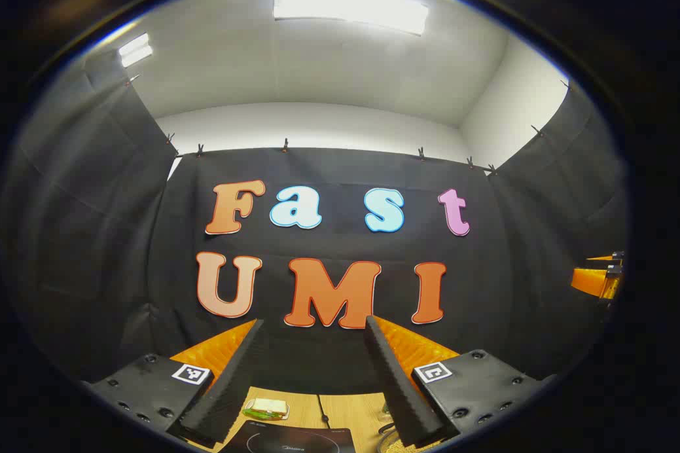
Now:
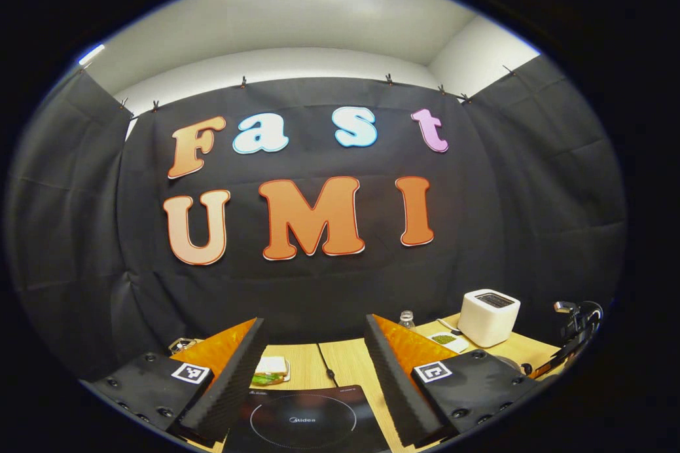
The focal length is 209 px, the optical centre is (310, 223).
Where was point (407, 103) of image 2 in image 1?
[436, 182]
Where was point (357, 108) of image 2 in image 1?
[388, 190]
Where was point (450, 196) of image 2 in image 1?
[464, 278]
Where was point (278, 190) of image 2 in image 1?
[306, 268]
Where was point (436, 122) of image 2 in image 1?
[461, 203]
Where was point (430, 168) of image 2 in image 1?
[449, 252]
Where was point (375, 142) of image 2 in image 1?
[400, 227]
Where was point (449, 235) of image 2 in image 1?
[457, 314]
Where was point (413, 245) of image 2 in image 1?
[422, 323]
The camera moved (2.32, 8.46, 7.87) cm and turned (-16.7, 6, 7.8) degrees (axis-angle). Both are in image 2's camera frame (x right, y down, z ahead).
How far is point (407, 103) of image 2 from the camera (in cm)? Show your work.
In image 1: (436, 182)
Lens distortion: too large to triangulate
Estimated depth ≈ 74.4 cm
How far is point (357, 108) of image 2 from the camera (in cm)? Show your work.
In image 1: (388, 190)
Lens distortion: too large to triangulate
Estimated depth ≈ 72.7 cm
